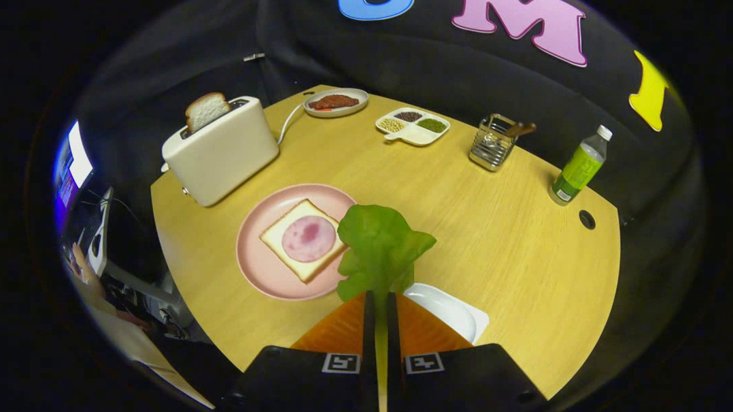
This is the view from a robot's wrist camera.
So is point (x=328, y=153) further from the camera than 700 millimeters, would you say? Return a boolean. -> false
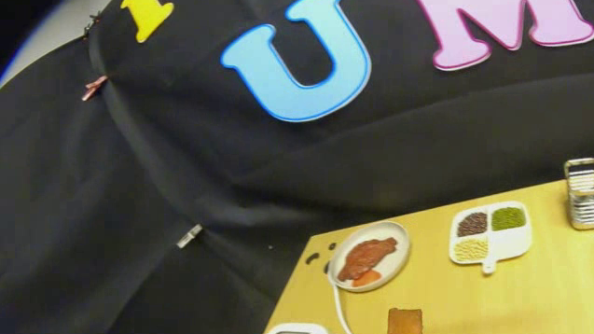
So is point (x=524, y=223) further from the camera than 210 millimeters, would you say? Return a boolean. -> true
